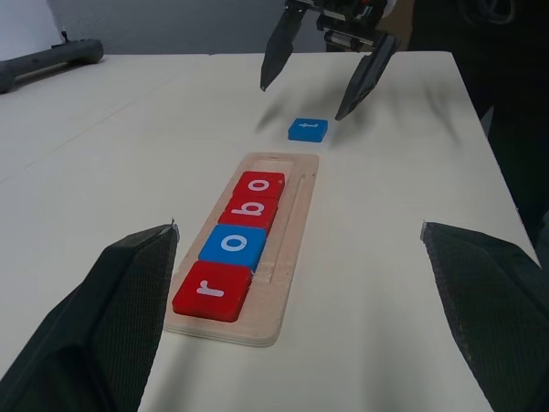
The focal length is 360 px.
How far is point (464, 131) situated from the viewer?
355 mm

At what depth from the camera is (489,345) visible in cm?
7.5

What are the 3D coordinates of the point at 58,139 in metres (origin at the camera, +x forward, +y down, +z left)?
(0.408, -0.076, 0.244)

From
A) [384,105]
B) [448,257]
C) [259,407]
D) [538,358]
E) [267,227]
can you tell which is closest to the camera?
[538,358]

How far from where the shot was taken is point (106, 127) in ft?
1.403

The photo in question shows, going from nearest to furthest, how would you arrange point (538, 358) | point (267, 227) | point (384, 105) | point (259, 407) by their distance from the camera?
point (538, 358) → point (259, 407) → point (267, 227) → point (384, 105)

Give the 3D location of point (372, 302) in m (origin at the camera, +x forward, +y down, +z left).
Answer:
(0.195, 0.052, -0.052)

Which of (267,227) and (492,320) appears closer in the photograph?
(492,320)

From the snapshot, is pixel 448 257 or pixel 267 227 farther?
pixel 267 227

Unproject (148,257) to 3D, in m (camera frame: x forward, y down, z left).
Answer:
(0.083, 0.012, 0.029)

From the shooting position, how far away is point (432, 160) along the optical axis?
31.5cm

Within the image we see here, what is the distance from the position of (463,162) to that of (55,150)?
1.318 feet

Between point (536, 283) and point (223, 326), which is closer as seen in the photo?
point (536, 283)

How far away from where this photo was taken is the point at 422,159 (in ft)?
1.042

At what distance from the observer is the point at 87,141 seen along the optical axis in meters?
0.397

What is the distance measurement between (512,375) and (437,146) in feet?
0.981

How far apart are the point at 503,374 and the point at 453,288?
0.022 metres

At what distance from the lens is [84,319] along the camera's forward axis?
61 millimetres

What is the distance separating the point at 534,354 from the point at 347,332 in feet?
0.409

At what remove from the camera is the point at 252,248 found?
8.77 inches

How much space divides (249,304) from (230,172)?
0.155 metres

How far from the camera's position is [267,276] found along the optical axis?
0.212 metres

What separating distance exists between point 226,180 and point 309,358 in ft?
0.593
